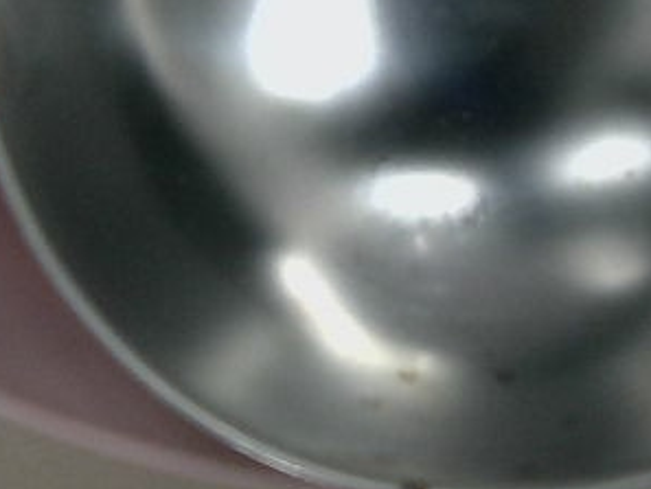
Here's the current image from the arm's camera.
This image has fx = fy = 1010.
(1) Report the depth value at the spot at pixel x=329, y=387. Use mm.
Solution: 110 mm
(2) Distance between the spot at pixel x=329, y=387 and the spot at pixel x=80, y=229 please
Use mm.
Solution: 32 mm
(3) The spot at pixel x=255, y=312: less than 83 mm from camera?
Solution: no
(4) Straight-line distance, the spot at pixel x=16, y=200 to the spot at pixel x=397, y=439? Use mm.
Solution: 47 mm
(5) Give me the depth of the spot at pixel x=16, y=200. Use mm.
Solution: 108 mm
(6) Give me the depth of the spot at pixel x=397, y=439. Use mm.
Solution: 108 mm
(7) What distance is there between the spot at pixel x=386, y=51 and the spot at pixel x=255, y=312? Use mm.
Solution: 32 mm
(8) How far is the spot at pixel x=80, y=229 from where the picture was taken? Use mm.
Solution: 110 mm
